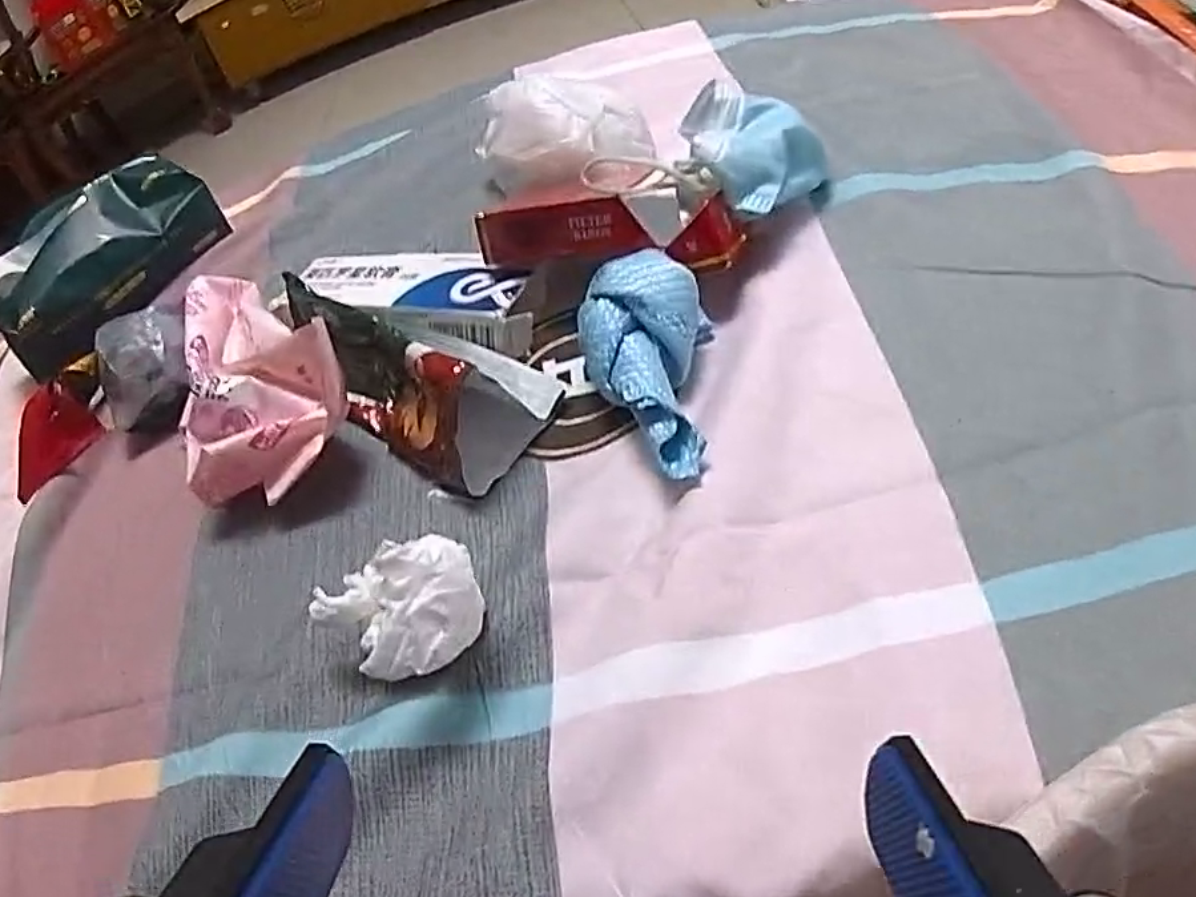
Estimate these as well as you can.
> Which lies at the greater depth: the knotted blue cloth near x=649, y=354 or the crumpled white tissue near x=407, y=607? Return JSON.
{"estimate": "knotted blue cloth"}
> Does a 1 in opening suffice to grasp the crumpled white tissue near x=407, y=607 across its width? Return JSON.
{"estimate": false}
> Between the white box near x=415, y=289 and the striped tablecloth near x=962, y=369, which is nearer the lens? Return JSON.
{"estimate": "striped tablecloth"}
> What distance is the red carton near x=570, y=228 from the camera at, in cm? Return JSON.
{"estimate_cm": 30.1}
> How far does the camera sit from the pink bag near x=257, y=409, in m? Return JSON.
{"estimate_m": 0.293}
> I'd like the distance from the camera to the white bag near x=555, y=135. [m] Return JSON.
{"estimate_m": 0.330}
